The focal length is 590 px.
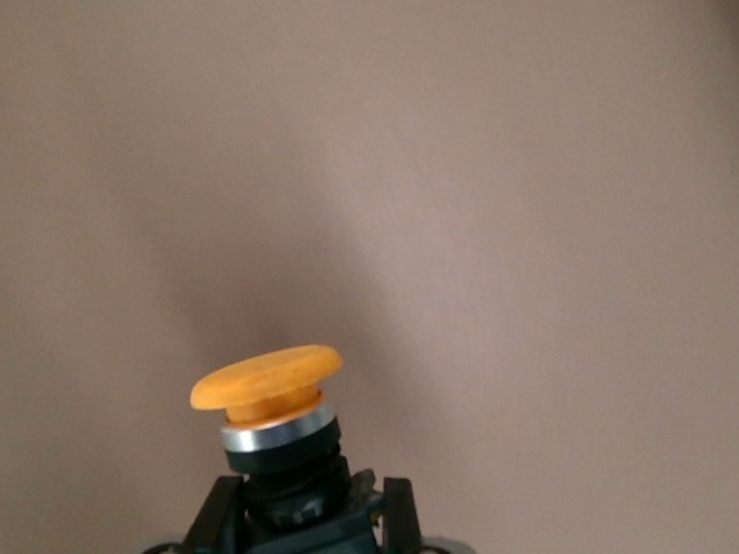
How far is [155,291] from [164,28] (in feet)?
0.533

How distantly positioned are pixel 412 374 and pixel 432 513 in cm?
9.2

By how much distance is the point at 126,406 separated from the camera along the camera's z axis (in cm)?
37.3

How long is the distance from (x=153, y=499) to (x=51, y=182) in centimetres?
21.3

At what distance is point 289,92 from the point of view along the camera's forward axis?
36.7 cm

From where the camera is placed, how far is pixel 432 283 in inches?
14.66

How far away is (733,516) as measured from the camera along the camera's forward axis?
14.96 inches

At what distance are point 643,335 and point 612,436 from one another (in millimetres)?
67

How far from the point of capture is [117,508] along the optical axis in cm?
37.6

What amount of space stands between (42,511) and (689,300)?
0.439 m

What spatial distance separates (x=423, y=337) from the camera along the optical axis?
14.70 inches

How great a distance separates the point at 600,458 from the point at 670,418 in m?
0.051

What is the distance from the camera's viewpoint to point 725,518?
0.380 metres

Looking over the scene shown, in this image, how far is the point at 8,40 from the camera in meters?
0.364

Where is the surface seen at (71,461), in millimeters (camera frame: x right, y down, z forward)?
(-194, 120, 374)

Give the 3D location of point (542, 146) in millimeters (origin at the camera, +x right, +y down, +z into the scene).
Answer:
(106, -80, 370)

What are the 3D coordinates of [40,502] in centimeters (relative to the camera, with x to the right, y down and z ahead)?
(-21.6, 14.8, 37.5)

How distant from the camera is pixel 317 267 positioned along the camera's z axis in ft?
1.218
